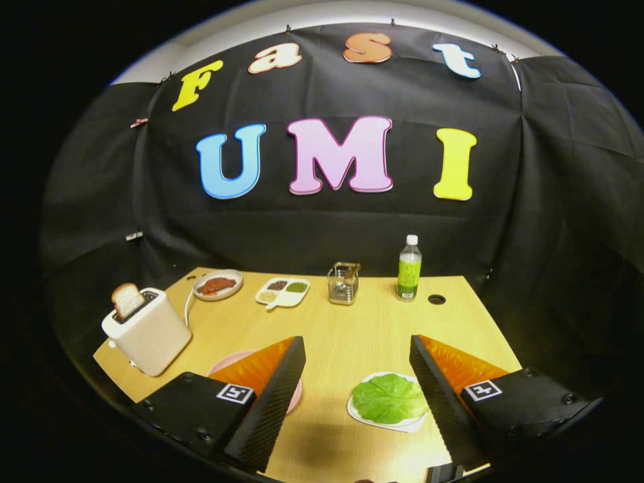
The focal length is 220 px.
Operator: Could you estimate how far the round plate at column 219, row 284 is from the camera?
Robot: 74.4 centimeters.
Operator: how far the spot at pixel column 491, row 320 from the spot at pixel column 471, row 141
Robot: 71.6 centimeters.
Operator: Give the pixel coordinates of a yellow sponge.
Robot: The camera can't see the yellow sponge from here.
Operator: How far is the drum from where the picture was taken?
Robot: I don't see any drum in this image.
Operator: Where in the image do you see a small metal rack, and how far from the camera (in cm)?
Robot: column 343, row 282, 59.4 centimeters
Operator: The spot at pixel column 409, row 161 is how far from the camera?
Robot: 67.2 centimeters.
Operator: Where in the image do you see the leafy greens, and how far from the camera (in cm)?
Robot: column 388, row 397, 26.5 centimeters
